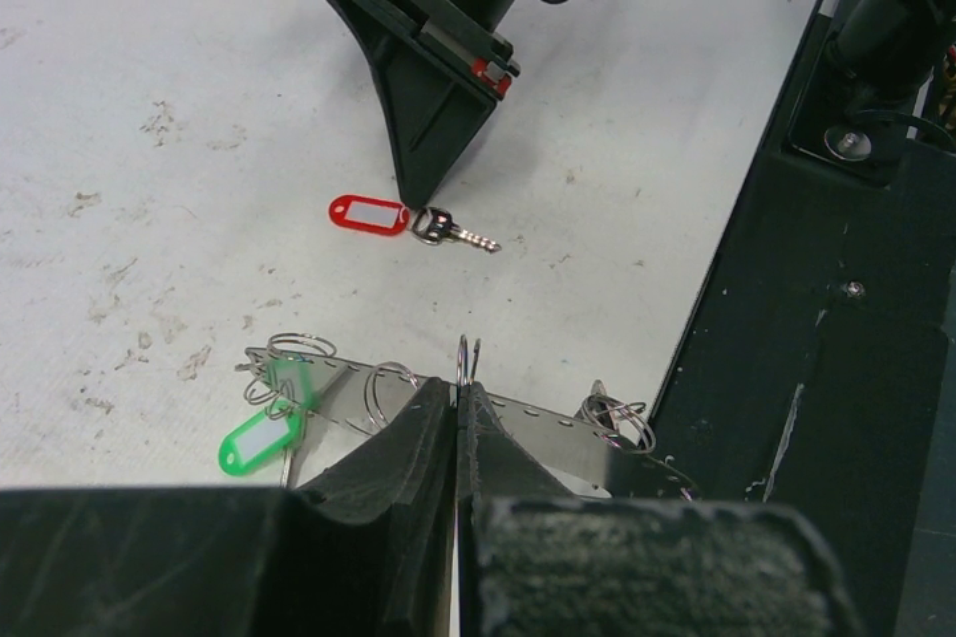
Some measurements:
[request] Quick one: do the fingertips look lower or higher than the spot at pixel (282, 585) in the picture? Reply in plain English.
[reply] In the picture, the fingertips appear higher than the spot at pixel (282, 585).
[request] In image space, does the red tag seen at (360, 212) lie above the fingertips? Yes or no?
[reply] Yes.
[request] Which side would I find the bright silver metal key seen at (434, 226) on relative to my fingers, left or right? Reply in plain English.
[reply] Looks like left.
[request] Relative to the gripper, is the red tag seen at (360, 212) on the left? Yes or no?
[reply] yes
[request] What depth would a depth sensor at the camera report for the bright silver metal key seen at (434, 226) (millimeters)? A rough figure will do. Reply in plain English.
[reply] 340 mm or so.
